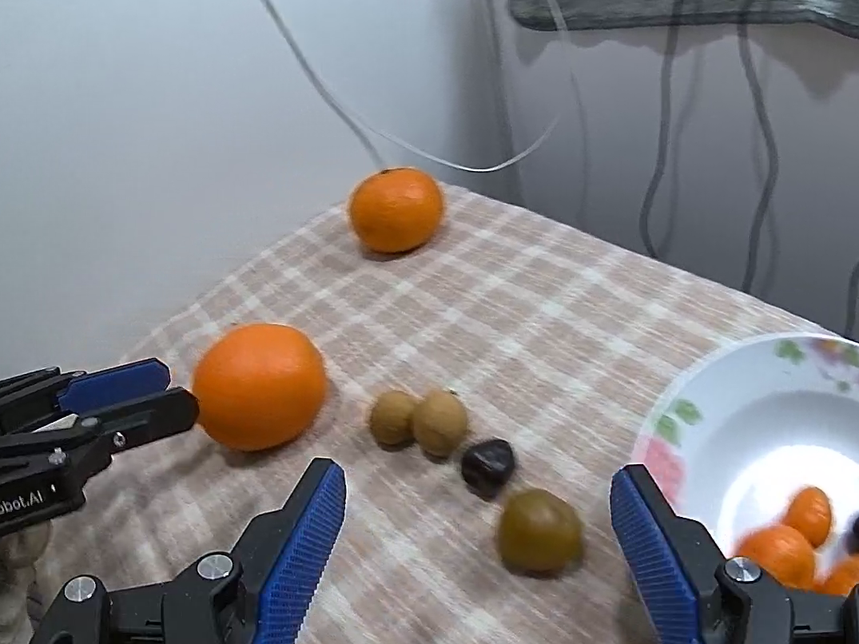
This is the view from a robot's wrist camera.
**Find the true width of the dark fruit located at (491, 461).**
26 mm.

**What is the true 3D distance from the yellow-green fruit located at (539, 530) to the white floral plate located at (765, 418)?**
117 mm.

**Report the depth value at the white floral plate.**
195 mm.

**The dark fruit located at (491, 461) — depth?**
206 mm.

